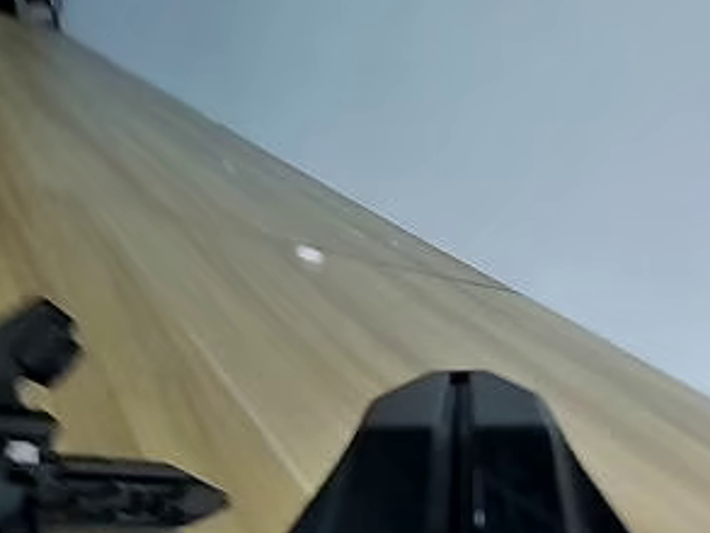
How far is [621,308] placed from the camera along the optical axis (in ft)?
2.815

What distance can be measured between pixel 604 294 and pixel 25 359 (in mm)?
720

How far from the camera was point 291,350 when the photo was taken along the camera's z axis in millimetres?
582

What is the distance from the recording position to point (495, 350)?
2.433 feet

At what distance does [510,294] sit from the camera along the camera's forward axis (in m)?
0.992

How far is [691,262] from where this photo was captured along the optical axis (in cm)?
79.9

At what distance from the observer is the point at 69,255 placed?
0.635m

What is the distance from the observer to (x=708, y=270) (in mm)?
785

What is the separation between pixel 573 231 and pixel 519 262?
88 mm

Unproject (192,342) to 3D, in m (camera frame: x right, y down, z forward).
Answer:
(-0.119, 0.057, 0.544)

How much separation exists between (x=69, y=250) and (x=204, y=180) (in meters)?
0.447

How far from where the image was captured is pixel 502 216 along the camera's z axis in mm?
999

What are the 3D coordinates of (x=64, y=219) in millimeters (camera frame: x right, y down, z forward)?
(-275, -43, 722)

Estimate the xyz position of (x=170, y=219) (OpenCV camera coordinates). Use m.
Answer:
(-0.203, -0.051, 0.836)

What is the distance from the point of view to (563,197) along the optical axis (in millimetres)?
926
